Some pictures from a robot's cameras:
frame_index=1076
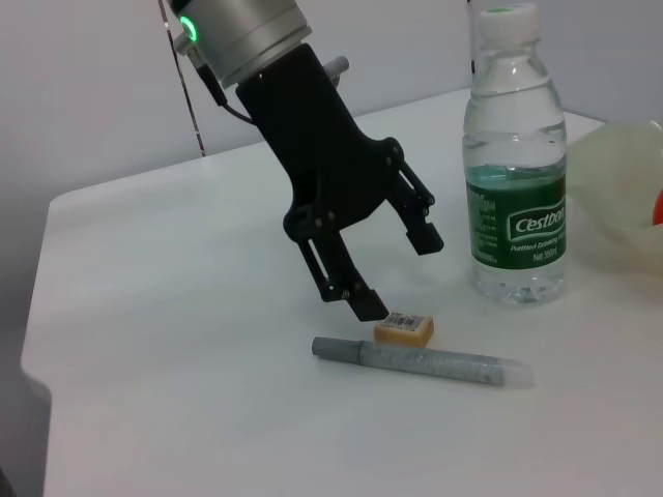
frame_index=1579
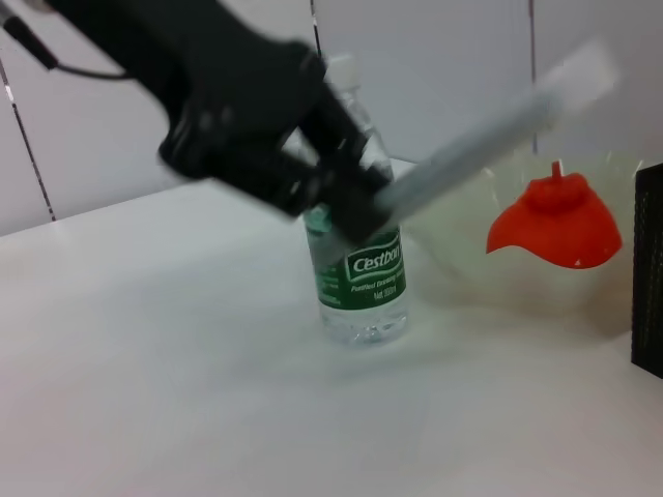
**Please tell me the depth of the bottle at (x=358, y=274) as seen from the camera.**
roughly 386mm

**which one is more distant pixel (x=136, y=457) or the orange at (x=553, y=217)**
the orange at (x=553, y=217)

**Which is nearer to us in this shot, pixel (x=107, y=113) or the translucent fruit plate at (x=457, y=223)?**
the translucent fruit plate at (x=457, y=223)

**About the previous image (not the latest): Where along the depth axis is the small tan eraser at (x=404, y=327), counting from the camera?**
roughly 389mm

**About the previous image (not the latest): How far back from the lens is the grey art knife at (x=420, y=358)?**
roughly 365mm

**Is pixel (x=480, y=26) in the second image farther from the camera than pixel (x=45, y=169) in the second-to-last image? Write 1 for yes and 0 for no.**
0

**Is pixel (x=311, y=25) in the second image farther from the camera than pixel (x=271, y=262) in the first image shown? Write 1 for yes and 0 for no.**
1

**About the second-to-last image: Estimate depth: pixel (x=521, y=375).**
roughly 353mm

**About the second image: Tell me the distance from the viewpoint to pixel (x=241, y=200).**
roughly 763mm

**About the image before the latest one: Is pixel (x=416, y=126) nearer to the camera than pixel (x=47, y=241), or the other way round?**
pixel (x=47, y=241)

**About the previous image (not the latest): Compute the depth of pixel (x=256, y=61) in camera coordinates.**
roughly 316mm

